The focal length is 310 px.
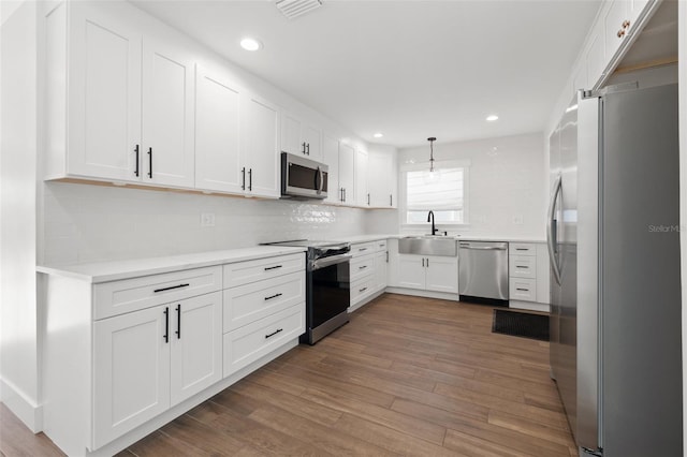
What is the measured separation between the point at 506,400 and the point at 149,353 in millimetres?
2137

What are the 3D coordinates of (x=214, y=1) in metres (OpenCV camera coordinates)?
(-0.78, -1.38, 1.90)

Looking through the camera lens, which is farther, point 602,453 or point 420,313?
point 420,313

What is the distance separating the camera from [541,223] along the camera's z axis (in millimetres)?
4617

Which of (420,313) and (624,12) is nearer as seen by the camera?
(624,12)

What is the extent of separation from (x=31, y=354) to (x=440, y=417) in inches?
92.2

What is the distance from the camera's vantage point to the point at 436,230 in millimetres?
5273

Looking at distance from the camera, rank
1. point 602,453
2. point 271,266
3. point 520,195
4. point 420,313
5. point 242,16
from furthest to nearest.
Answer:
1. point 520,195
2. point 420,313
3. point 271,266
4. point 242,16
5. point 602,453

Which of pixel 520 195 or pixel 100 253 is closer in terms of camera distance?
pixel 100 253

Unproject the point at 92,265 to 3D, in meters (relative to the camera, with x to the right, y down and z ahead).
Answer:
(-1.42, 0.21, 1.78)

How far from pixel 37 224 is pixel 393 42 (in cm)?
251

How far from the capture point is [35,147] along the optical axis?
1.70 meters

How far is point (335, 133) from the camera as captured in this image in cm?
412

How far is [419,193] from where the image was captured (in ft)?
18.0

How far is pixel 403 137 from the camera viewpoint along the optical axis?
4.89 metres

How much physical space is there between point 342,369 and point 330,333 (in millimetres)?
774

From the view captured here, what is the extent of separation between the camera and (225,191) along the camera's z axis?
8.24ft

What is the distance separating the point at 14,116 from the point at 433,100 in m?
3.36

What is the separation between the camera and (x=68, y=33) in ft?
5.29

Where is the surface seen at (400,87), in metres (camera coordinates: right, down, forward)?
(0.56, -1.38, 3.08)

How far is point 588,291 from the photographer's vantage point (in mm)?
1410

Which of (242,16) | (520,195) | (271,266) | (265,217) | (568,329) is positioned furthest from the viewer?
(520,195)

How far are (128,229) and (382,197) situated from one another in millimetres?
3793
